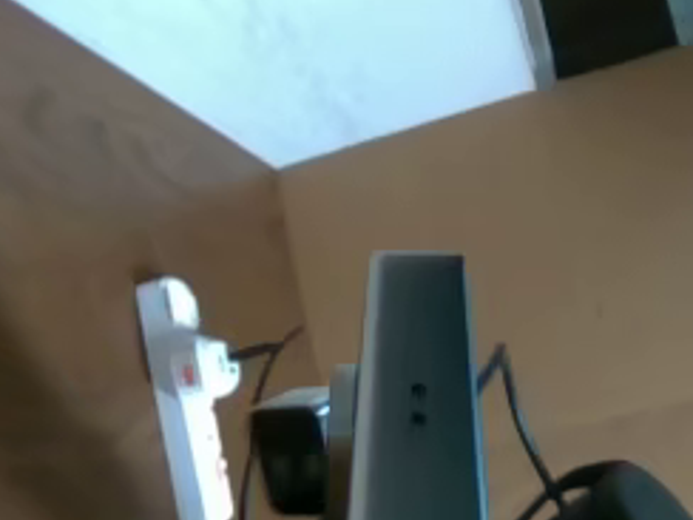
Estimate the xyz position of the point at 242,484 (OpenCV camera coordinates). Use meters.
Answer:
(-0.097, 0.216, 0.892)

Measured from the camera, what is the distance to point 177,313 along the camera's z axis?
0.779 meters

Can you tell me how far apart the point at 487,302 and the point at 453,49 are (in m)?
0.314

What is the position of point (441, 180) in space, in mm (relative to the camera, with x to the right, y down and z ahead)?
(123, -100, 1164)

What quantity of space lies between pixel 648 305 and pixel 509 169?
0.239 m

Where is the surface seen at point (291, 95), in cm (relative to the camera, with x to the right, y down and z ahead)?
(-5.7, -17.8, 101.8)

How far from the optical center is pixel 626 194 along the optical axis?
1.082 metres

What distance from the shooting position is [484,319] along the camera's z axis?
112.1 centimetres

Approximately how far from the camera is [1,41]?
2.294ft

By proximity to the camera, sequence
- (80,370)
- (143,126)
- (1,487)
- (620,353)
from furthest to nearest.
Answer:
1. (620,353)
2. (143,126)
3. (80,370)
4. (1,487)

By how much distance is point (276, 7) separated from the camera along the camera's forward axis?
0.821 meters

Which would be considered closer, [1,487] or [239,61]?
[1,487]

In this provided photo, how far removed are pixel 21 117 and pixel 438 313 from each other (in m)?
0.653

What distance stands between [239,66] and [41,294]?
354mm

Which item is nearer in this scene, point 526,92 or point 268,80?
point 268,80

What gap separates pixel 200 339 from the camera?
75.1 cm

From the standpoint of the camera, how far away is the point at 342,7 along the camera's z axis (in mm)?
844

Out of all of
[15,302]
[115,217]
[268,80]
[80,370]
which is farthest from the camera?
[268,80]

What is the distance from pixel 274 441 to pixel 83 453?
1.210ft

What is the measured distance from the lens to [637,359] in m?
1.050

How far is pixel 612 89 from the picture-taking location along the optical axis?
110.8cm

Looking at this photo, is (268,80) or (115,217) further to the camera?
(268,80)

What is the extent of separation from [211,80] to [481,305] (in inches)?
16.63
